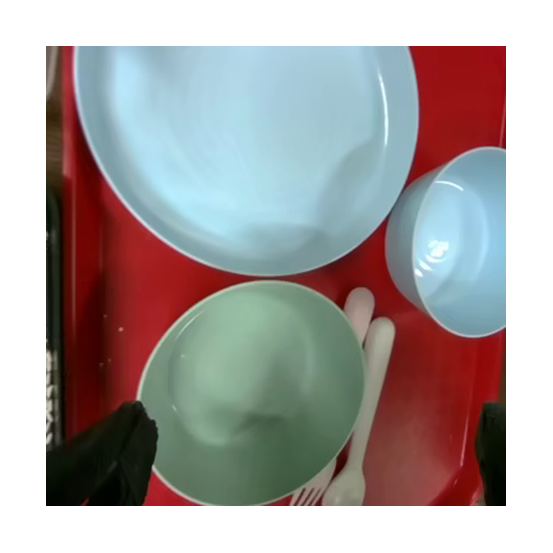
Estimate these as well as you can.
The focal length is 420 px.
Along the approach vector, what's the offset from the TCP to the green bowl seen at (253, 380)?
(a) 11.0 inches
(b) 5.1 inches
b
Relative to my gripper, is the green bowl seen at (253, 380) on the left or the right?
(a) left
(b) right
a
